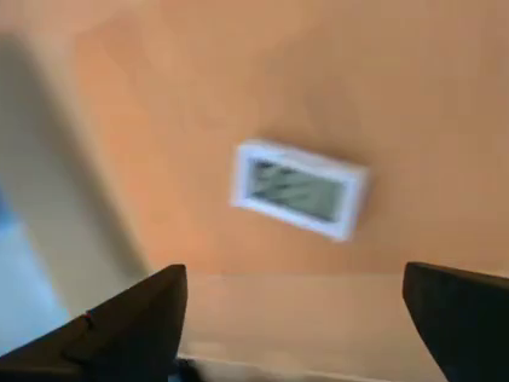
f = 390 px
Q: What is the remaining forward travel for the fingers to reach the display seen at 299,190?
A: Along where the gripper points, the separation between its tips and the display seen at 299,190 is 9.1 centimeters.
